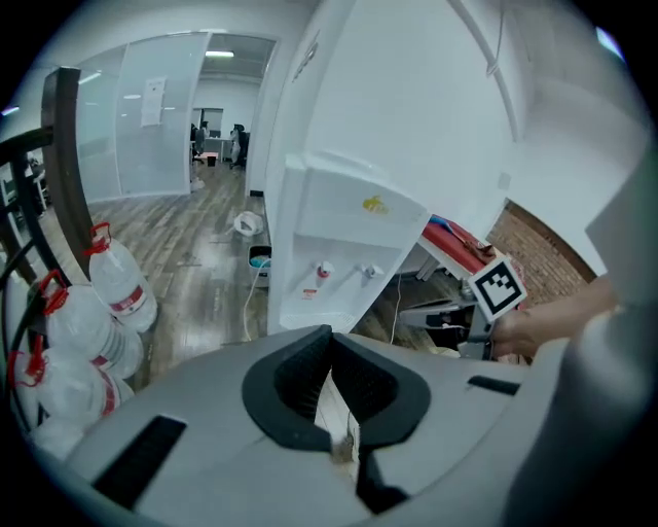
sensor-to-spot at <397, 242> distance:
0.30 m
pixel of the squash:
not visible
the spot at <449, 248> distance from viewpoint:
0.45 m
